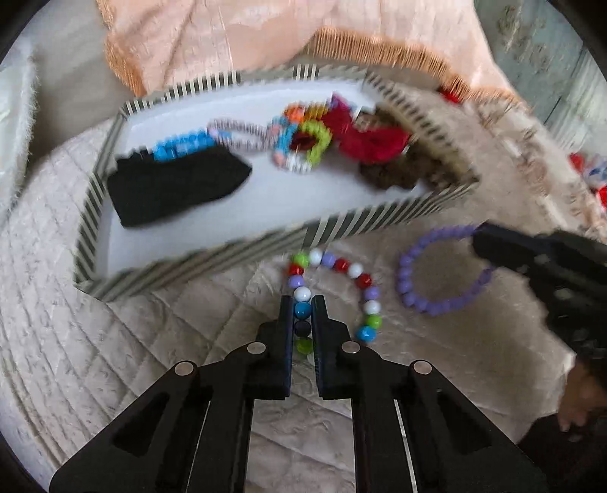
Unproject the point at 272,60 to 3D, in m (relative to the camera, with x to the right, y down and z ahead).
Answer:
(-0.041, -0.277, 0.260)

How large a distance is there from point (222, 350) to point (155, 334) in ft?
0.15

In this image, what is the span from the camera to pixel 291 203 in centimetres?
17.0

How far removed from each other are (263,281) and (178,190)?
3.24 inches

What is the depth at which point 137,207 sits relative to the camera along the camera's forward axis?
0.13 metres

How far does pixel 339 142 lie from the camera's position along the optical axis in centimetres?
16.4

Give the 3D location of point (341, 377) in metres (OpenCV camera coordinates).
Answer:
(0.013, 0.042, 0.067)

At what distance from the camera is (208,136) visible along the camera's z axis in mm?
174

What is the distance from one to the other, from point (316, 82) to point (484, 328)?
0.33 metres

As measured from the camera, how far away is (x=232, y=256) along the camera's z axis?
0.12 m

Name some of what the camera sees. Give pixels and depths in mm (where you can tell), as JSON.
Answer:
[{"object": "multicoloured bracelet", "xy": [334, 265]}, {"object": "black cloth", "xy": [170, 186], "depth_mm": 131}, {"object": "purple bracelet", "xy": [417, 299]}, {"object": "blue bead bracelet", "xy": [178, 146]}, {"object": "striped box", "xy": [227, 254], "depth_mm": 117}]

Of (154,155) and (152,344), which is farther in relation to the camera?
(154,155)

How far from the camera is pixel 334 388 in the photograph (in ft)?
0.21

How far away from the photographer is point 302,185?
17.9cm

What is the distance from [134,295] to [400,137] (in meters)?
0.23

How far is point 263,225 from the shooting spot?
0.522 feet

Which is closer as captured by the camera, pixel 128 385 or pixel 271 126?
pixel 128 385

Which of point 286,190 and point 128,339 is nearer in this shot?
point 128,339
